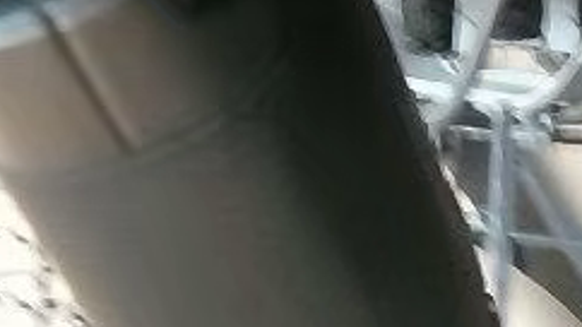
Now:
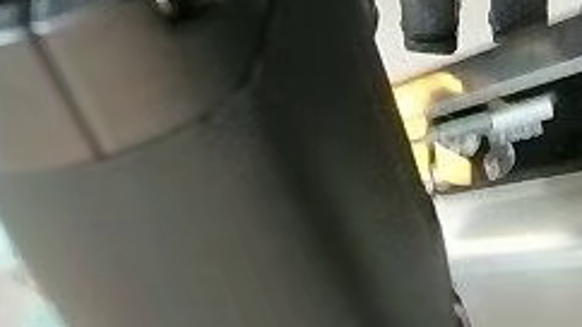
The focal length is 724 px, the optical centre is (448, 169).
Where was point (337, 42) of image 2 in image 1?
on the gripper
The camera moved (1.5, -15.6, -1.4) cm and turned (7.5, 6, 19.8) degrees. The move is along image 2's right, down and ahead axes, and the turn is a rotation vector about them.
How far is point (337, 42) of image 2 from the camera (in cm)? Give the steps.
Same point in image 1: it moves with the camera, so can't triangulate
Estimated depth ≈ 6.2 cm
